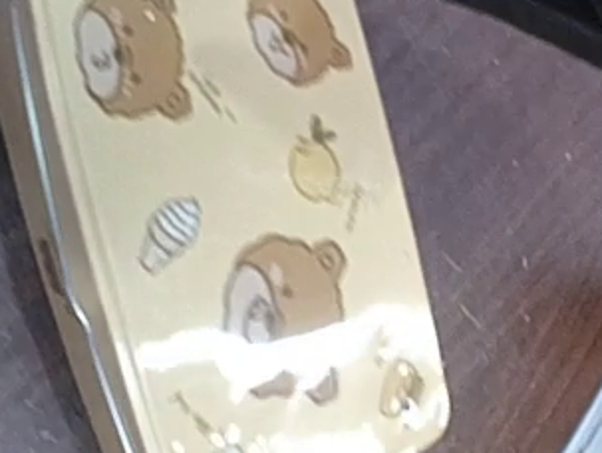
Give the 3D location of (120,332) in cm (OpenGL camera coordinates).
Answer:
(-4.9, -2.9, -17.6)

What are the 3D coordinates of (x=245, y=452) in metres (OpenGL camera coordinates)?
(-0.017, -0.069, -0.198)

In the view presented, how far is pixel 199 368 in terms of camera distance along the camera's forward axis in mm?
192

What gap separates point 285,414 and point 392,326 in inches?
2.03

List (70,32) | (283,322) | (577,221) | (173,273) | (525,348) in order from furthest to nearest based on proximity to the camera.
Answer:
(577,221) > (525,348) > (283,322) > (173,273) > (70,32)

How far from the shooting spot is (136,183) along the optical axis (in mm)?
179

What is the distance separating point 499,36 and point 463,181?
103mm

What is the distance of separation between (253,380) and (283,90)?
91 millimetres

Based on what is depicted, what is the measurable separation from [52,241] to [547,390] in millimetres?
304

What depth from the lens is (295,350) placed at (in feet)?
0.694

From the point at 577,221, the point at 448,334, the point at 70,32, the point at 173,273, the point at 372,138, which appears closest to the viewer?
the point at 70,32

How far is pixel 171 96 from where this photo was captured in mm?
186

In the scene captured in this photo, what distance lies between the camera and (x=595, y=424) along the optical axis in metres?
0.405

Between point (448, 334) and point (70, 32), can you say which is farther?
point (448, 334)

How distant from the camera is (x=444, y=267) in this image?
32.9cm

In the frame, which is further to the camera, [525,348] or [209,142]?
[525,348]

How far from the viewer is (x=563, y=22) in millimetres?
142

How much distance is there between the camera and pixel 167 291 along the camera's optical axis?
186 millimetres

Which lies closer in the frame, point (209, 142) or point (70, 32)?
point (70, 32)

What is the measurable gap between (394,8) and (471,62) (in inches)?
2.42

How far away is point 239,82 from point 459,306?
18.7cm

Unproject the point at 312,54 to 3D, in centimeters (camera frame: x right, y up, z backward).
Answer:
(0.4, 5.7, -21.7)

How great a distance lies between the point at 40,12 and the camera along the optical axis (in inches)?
6.33
